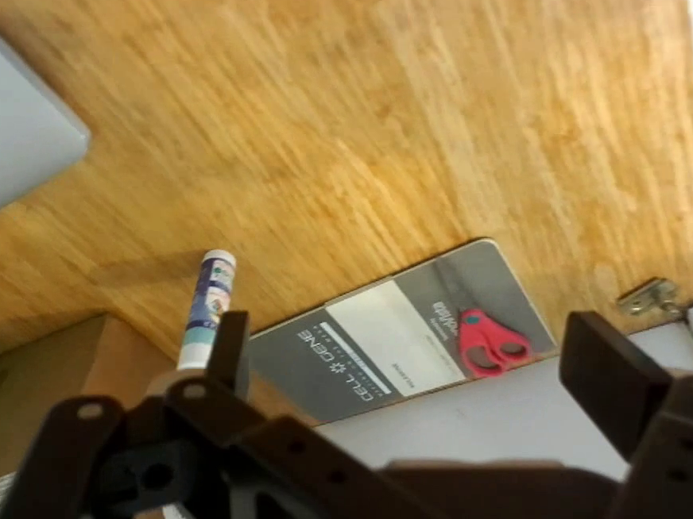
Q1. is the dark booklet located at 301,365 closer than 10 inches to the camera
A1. No.

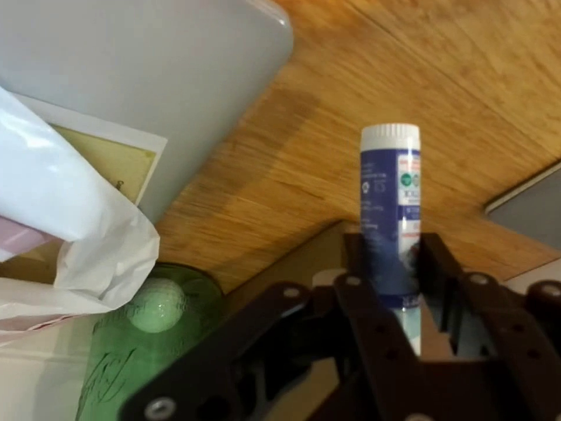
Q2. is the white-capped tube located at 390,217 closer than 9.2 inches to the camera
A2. Yes.

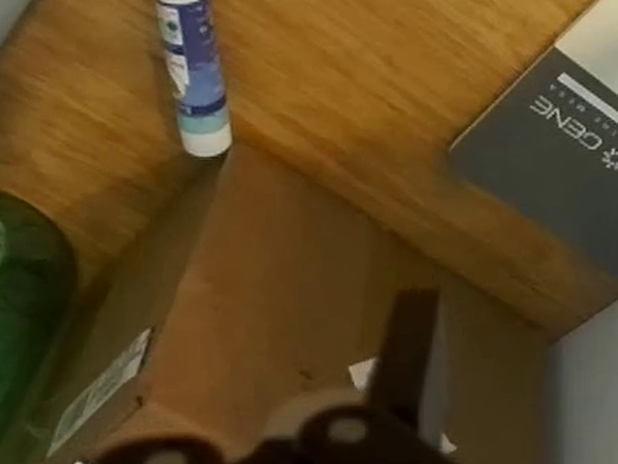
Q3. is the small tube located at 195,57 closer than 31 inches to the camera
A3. Yes.

